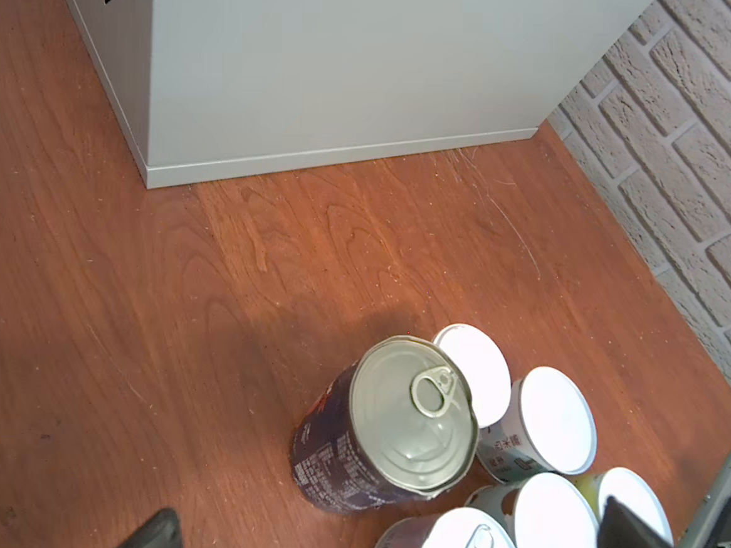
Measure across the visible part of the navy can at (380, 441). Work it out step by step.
Physical size ≈ 11.9 cm
Edges: (309, 500), (463, 375)
Size in pixels = √((463 - 309)² + (500 - 375)²) = 198 px
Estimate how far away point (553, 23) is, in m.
0.419
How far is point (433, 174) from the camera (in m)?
0.490
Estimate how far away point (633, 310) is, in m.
0.560
